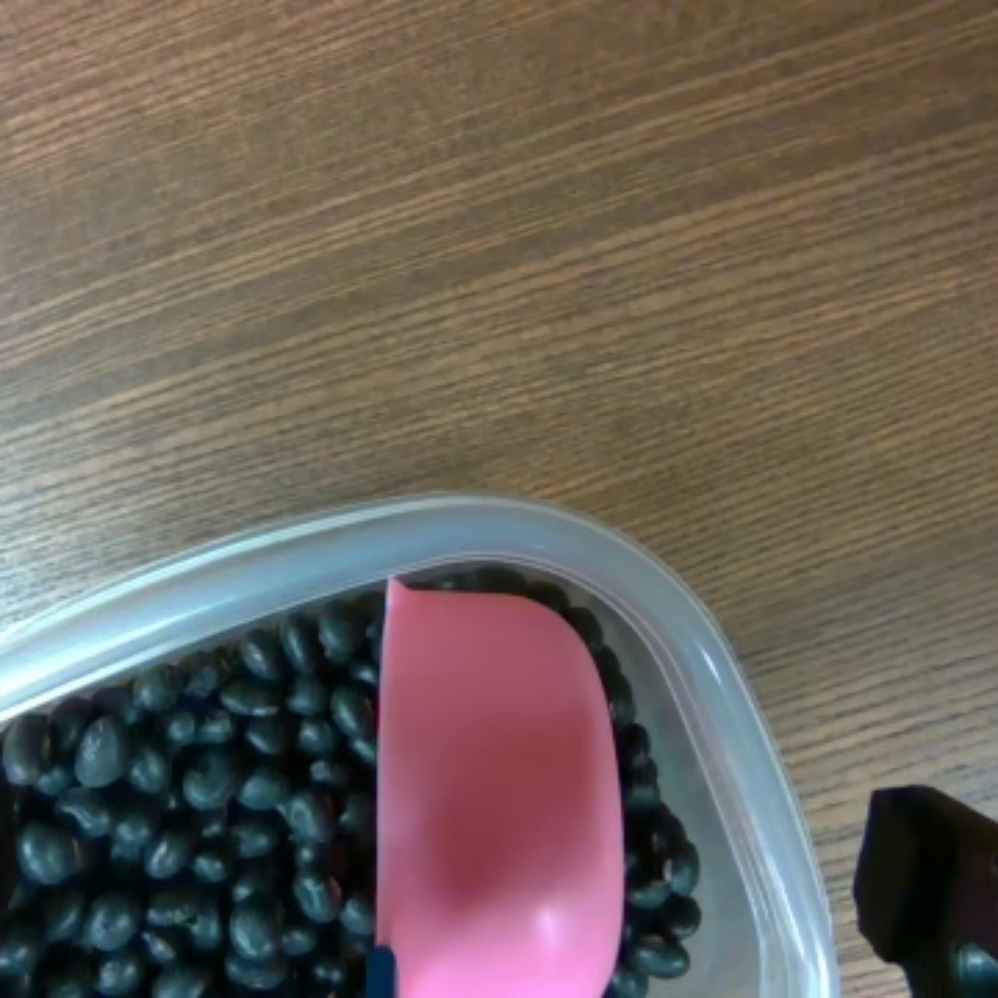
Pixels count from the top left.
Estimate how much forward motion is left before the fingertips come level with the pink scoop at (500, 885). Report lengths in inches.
~0.8 inches
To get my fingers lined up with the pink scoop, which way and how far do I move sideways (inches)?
0.3 inches to the right
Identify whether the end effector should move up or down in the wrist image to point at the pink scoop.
Down
